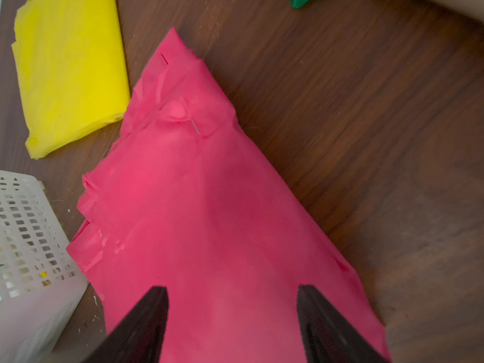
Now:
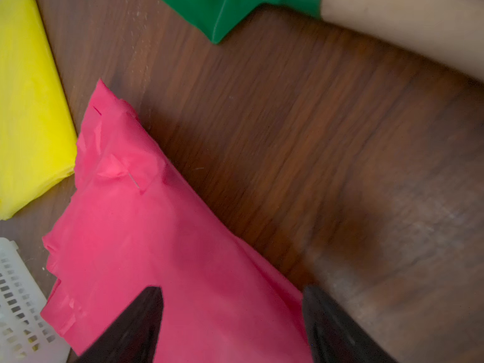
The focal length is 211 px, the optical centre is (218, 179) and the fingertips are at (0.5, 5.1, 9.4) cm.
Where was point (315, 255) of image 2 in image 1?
[359, 220]
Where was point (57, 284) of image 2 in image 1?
[85, 224]
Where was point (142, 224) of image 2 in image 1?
[199, 167]
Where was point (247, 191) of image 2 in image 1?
[301, 153]
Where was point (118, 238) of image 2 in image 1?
[169, 180]
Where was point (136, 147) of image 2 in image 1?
[205, 94]
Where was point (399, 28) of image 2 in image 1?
out of view
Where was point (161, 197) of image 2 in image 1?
[227, 143]
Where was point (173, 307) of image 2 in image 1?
[222, 247]
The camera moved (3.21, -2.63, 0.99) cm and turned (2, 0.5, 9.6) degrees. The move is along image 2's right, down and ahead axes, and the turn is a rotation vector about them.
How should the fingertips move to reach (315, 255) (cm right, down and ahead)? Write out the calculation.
In image 1: (359, 220)
Lens distortion: small
Without the rotation = (359, 220) rotated by (-2, -0.5, -9.6) degrees = (363, 203)
Parallax in y = 203 - 255 = -52 px
Pixels from centre = 203 - 179 = 24 px
Depth = (focal length * move down - pixels from centre * move ahead) / parallax = (211 * (-2.63) - 24 * 0.99) / (-52) = (-554.93 - 23.76) / (-52) = -578.69 / (-52) = 11.1 cm
Right of the camera ≈ 5.1 cm
Down from the camera ≈ 3.8 cm
From the fingertips = (right, down, depth) - fingertips = (5.1, 3.8, 11.1) - (0.5, 5.1, 9.4) = (4.6, -1.3, 1.7) cm
Between the fingers? no
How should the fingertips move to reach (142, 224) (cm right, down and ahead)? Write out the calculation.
In image 1: (199, 167)
Lens distortion: small
Without the rotation = (199, 167) rotated by (-2, -0.5, -9.6) degrees = (196, 178)
Parallax in x = 196 - 142 = 54 px
Pixels from centre = 196 - 218 = -22 px
Depth = (focal length * move right - pixels from centre * move ahead) / parallax = (211 * 3.21 - (-22) * 0.99) / 54 = (677.31 - (-21.78)) / 54 = 699.09 / 54 = 12.9 cm
Right of the camera ≈ -4.7 cm
Down from the camera ≈ 2.6 cm
From the fingertips = (right, down, depth) - fingertips = (-4.7, 2.6, 12.9) - (0.5, 5.1, 9.4) = (-5.2, -2.5, 3.5) cm
Between the fingers? no
